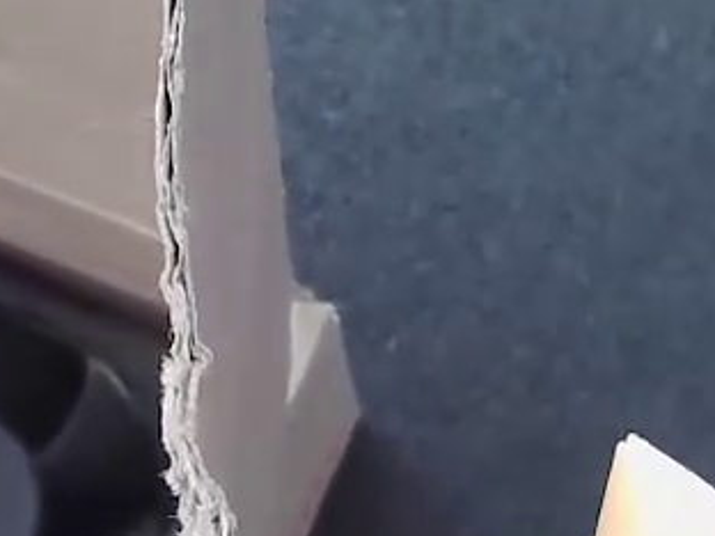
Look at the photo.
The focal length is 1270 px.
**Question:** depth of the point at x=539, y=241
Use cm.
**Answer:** 29.1 cm

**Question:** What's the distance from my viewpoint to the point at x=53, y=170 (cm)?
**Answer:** 20.0 cm

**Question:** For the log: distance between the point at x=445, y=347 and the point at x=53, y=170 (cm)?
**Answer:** 11.4 cm

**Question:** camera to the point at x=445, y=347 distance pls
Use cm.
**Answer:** 28.5 cm

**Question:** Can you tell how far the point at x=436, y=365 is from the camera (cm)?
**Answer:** 28.4 cm

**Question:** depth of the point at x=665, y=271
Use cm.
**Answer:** 28.7 cm

